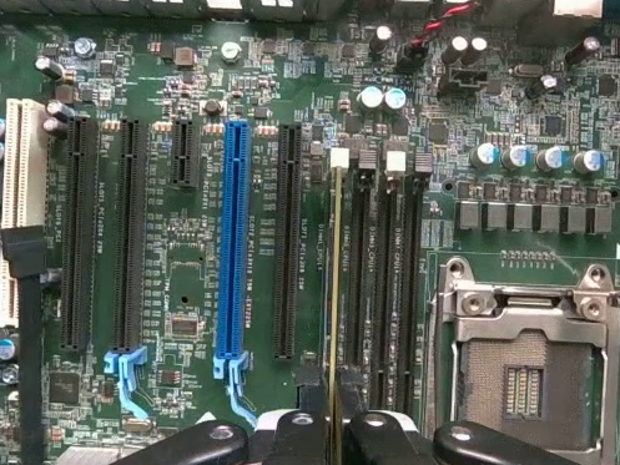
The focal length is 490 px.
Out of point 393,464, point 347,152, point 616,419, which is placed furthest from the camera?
point 616,419

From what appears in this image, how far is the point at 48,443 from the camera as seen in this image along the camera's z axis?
0.198 metres

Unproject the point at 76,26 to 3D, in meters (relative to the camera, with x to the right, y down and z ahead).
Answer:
(-0.094, -0.083, 0.193)

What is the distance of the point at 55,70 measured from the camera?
0.617 ft

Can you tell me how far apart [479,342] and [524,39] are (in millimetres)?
120

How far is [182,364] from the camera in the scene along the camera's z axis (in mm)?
197

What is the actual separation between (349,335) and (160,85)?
0.125 meters

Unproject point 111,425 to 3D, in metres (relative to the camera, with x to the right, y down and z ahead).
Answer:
(-0.080, 0.078, 0.198)

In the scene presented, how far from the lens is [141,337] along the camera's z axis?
197 millimetres

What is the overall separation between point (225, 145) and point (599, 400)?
17.9cm

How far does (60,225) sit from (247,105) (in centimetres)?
9.0

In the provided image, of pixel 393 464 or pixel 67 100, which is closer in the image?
pixel 393 464

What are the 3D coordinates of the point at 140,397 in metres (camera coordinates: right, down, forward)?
(-0.068, 0.066, 0.198)

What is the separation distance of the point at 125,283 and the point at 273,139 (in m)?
0.081

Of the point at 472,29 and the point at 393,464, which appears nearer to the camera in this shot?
the point at 393,464

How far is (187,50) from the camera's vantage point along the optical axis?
0.629ft

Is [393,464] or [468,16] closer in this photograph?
[393,464]

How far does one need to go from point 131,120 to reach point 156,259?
55mm

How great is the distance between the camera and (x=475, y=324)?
19.1 centimetres

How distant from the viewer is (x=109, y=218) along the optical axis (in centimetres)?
19.5

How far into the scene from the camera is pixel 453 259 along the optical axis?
0.641 ft

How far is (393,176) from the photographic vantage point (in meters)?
0.181

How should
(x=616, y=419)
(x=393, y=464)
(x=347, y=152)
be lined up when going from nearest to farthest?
(x=393, y=464), (x=347, y=152), (x=616, y=419)
